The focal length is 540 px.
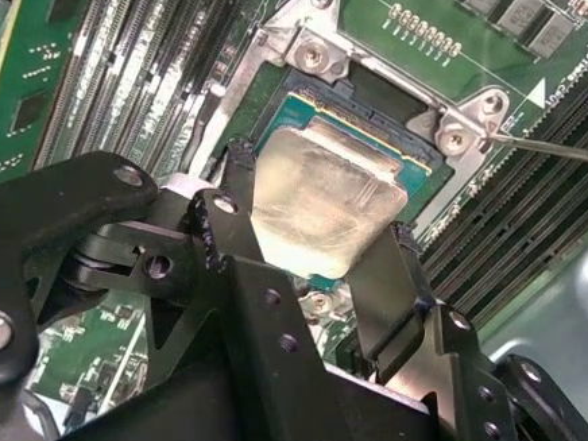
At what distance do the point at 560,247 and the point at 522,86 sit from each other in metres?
0.06

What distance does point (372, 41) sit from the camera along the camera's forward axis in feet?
0.46

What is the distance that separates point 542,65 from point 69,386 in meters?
0.20

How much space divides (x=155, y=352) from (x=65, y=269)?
2.3 centimetres

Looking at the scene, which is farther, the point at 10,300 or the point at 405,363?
the point at 405,363

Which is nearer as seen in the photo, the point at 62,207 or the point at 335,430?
the point at 335,430

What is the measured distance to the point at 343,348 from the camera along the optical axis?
202mm

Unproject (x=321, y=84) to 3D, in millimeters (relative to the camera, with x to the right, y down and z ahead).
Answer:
(7, -36, 144)

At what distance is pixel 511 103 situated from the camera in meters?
0.15

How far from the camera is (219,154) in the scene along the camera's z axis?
0.16m

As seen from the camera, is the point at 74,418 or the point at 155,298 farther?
the point at 74,418

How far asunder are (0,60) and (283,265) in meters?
0.09

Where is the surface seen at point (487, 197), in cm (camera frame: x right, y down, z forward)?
(5.8, -0.7, 16.3)

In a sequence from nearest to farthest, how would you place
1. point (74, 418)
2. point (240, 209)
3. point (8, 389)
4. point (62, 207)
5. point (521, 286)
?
1. point (8, 389)
2. point (62, 207)
3. point (240, 209)
4. point (521, 286)
5. point (74, 418)

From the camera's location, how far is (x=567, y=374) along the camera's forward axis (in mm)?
167

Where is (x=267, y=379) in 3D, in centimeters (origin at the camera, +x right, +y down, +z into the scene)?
(-0.3, 2.1, 6.9)

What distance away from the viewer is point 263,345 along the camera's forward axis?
7.4 cm

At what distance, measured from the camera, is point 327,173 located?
0.14 meters

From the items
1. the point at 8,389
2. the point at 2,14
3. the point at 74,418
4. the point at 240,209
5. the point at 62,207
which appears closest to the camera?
the point at 8,389

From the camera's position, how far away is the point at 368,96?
0.15 m

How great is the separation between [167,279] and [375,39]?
0.08 meters

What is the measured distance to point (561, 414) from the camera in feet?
0.34
